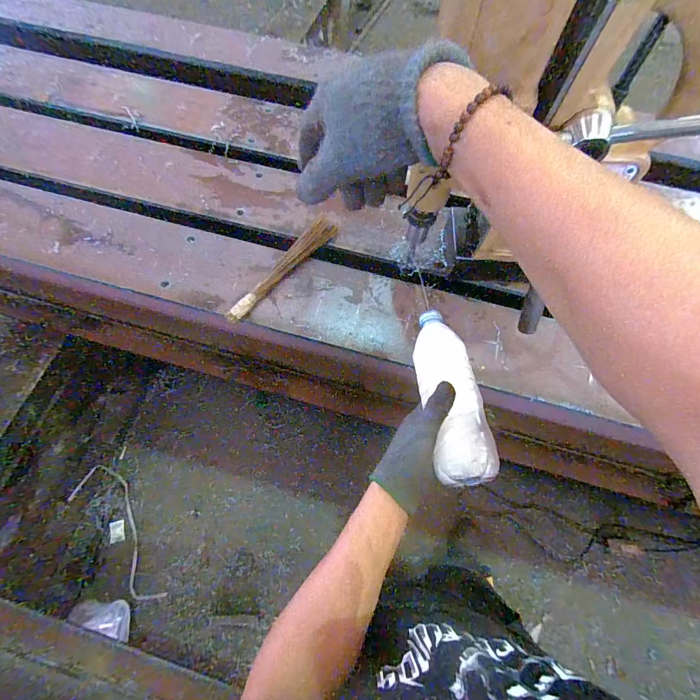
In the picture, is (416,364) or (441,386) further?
(416,364)

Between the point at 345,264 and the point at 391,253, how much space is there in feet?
0.277

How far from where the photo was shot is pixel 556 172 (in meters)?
0.179

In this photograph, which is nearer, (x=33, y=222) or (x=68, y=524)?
(x=68, y=524)

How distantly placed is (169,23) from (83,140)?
407 mm

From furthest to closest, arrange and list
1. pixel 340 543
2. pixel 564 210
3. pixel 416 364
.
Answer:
pixel 416 364, pixel 340 543, pixel 564 210

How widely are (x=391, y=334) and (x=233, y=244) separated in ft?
1.060

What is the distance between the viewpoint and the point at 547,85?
0.325 m

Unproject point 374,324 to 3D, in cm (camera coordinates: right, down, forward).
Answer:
(4.0, -4.2, 58.3)

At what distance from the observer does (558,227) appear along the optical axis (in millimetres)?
184

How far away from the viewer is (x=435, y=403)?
1.340 ft

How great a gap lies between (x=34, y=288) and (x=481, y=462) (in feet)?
1.818

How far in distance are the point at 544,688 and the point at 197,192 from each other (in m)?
0.808

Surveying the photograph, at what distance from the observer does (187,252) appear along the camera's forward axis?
0.627 m

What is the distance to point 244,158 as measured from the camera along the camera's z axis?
71.9cm

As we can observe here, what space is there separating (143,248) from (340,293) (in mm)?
352

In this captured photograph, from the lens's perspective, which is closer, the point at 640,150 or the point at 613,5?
the point at 613,5

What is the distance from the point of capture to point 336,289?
0.609 meters

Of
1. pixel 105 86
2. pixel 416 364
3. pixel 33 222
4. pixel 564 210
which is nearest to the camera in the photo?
pixel 564 210

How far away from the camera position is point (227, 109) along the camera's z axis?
762 millimetres

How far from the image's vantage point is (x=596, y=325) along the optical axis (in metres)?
0.191

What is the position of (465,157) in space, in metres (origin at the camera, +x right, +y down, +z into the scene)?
(0.066, -0.109, 0.202)

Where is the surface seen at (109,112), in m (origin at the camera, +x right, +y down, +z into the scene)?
(-0.509, -0.502, 0.758)
